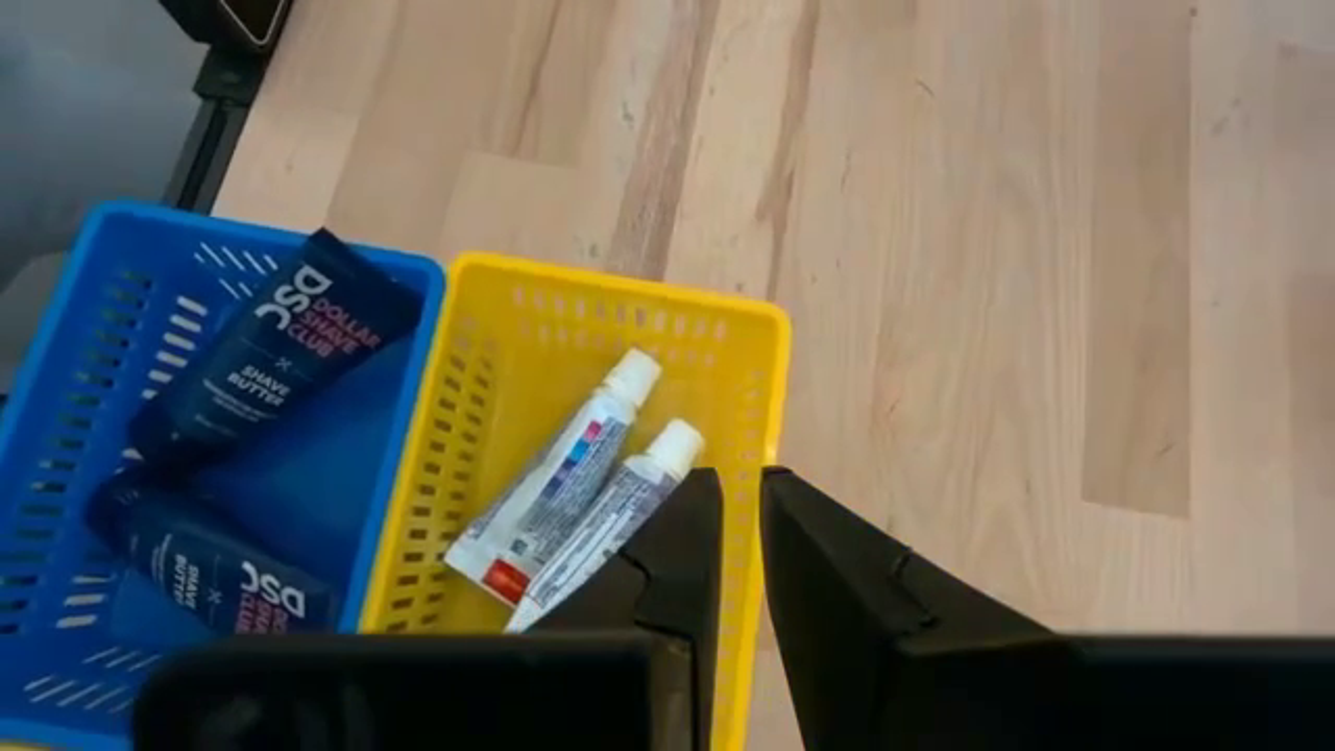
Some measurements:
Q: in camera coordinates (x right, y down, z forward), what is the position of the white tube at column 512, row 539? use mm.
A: -56, 56, 238
